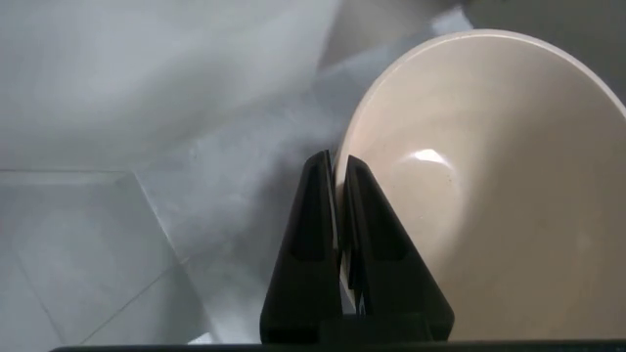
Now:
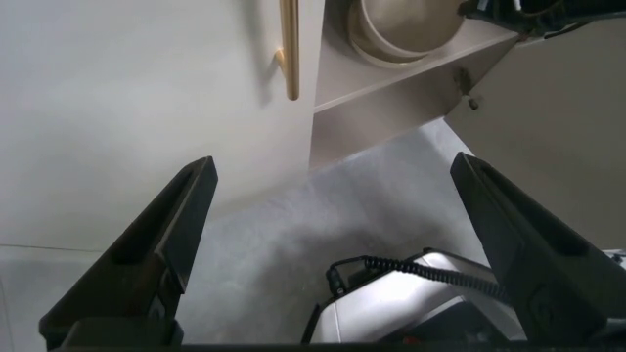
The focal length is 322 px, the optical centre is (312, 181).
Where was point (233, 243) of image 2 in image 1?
[231, 156]
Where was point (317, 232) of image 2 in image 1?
[319, 141]
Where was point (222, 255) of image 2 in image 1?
[221, 168]
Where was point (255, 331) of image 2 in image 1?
[261, 240]
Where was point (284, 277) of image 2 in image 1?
[287, 188]
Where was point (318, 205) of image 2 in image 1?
[319, 113]
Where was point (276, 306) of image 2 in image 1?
[280, 216]
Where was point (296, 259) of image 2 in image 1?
[299, 170]
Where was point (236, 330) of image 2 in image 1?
[242, 240]
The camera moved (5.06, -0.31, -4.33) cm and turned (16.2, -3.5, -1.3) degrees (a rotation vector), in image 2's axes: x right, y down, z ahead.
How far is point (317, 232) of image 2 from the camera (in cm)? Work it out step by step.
In image 1: (319, 141)
Lens distortion: small
Corrected for the turn = (319, 141) rotated by (-16.2, 3.5, 1.3) degrees = (339, 233)
Shift in x = 339 - 317 = 22 px
Pixels from centre = 339 - 312 = 27 px
Depth = (focal length * move right - pixels from centre * move ahead) / shift = (322 * 5.06 - 27 * (-4.33)) / 22 = (1629.32 - (-116.91)) / 22 = 1746.23 / 22 = 79.4 cm
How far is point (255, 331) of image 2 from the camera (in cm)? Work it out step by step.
In image 1: (261, 240)
Lens distortion: small
Corrected for the turn = (261, 240) rotated by (-16.2, 3.5, 1.3) degrees = (275, 340)
Shift in x = 275 - 255 = 20 px
Pixels from centre = 275 - 312 = -37 px
Depth = (focal length * move right - pixels from centre * move ahead) / shift = (322 * 5.06 - (-37) * (-4.33)) / 20 = (1629.32 - 160.21) / 20 = 1469.11 / 20 = 73.5 cm
